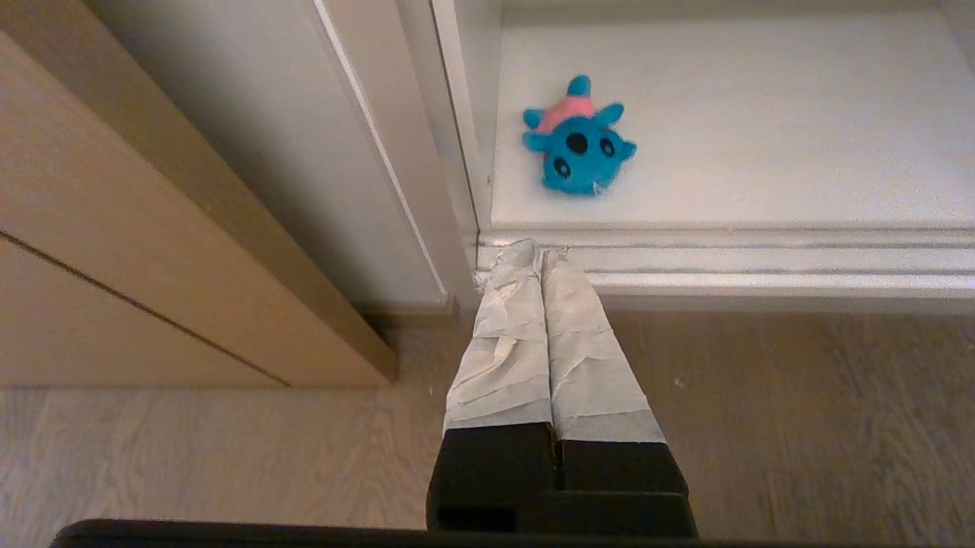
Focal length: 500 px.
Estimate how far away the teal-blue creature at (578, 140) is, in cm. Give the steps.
Physical size ≈ 13.9 cm
Endpoints: (544, 164), (622, 112)
Size in pixels = √((622 - 544)² + (164 - 112)²) = 94 px
Distance = focal length · physical size / size in pixels = 500 · 13.9 / 94 = 73.9 cm
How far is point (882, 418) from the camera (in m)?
0.637
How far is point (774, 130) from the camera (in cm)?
75.0
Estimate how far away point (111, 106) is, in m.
0.241
